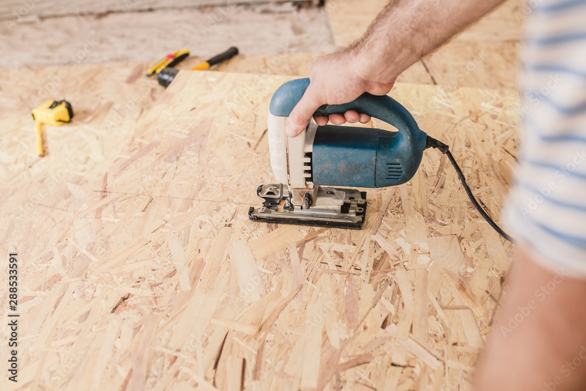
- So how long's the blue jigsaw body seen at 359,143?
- about 21.2 centimeters
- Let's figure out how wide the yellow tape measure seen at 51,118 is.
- about 7.1 centimeters
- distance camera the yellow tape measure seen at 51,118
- about 128.5 centimeters
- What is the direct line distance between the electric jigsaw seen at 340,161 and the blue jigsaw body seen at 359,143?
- about 3.5 centimeters
